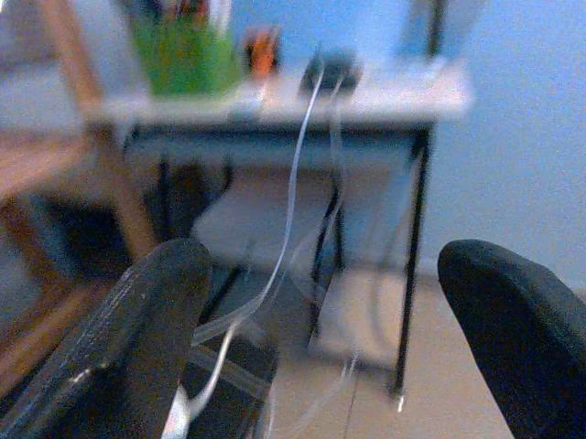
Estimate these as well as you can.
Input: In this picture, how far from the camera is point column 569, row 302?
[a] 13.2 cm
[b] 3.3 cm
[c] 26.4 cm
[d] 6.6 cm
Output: [d]
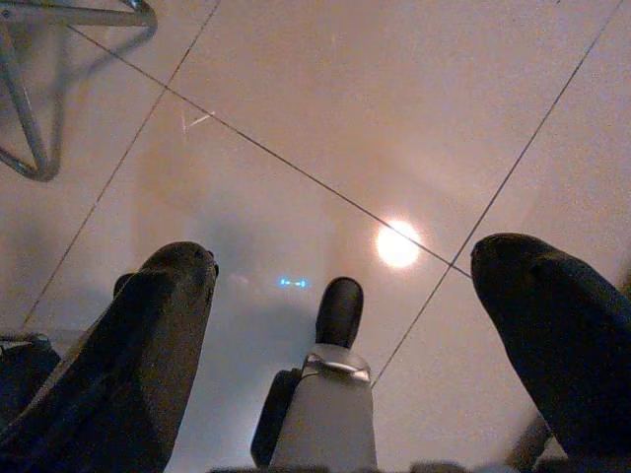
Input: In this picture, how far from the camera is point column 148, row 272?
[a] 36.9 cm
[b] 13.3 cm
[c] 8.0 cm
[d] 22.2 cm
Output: [c]
